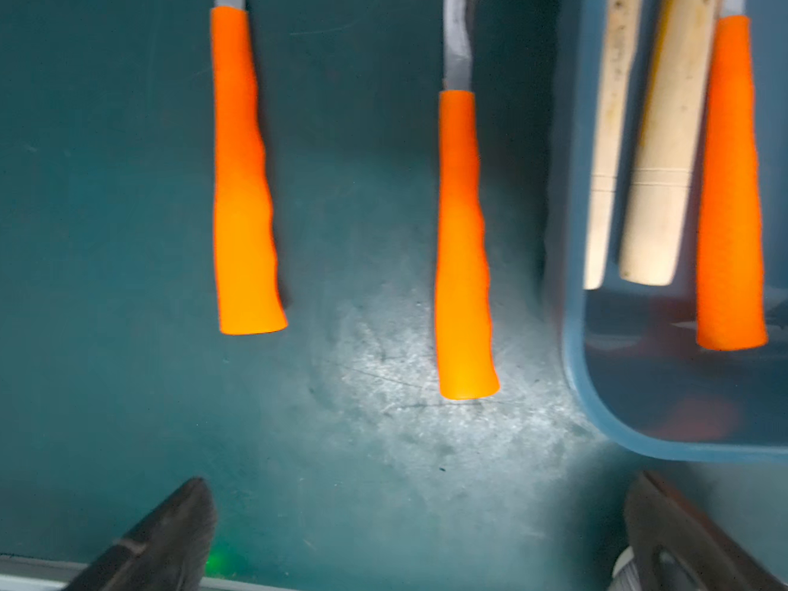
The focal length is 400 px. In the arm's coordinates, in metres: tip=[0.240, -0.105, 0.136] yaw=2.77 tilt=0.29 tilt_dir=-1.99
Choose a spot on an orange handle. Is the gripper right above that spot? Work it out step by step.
Orange handle: at (250, 307)
Going straight down, the gripper lands at: (403, 337)
Error right in the picture ≈ -0.075 m
Error up in the picture ≈ 0.022 m
Picture right, in the arm's axes = (cos(yaw), sin(yaw)) = (cos(2.77), sin(2.77)) = (-0.932, 0.363)
Picture up, in the arm's axes = (-sin(yaw), cos(yaw)) = (-0.363, -0.932)
Move = error right · picture right + error up · picture up = -0.075 · (-0.932, 0.363) + 0.022 · (-0.363, -0.932) = (0.062, -0.048) m
Goal = tip + move = (0.240, -0.105) + (0.062, -0.048) = (0.302, -0.153) m
Distance to move = √(0.062² + (-0.048)²) = 0.078 m
Lined up (within 0.02 m)? 0.078 ≥ 0.02, so no
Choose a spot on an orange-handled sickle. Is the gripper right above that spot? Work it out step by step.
Orange-handled sickle: at (728, 251)
Going straight down, the gripper lands at: (403, 337)
Error right in the picture ≈ 0.154 m
Error up in the picture ≈ 0.047 m
Picture right, in the arm's axes = (cos(yaw), sin(yaw)) = (cos(2.77), sin(2.77)) = (-0.932, 0.363)
Picture up, in the arm's axes = (-sin(yaw), cos(yaw)) = (-0.363, -0.932)
Move = error right · picture right + error up · picture up = 0.154 · (-0.932, 0.363) + 0.047 · (-0.363, -0.932) = (-0.161, 0.012) m
Goal = tip + move = (0.240, -0.105) + (-0.161, 0.012) = (0.079, -0.093) m
Distance to move = √((-0.161)² + 0.012²) = 0.161 m
Lined up (within 0.02 m)? 0.161 ≥ 0.02, so no
